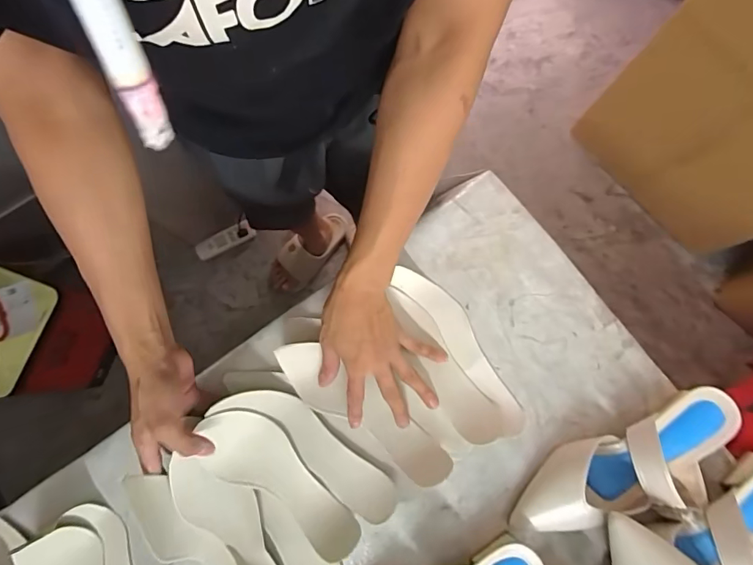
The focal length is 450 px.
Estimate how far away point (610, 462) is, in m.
0.435
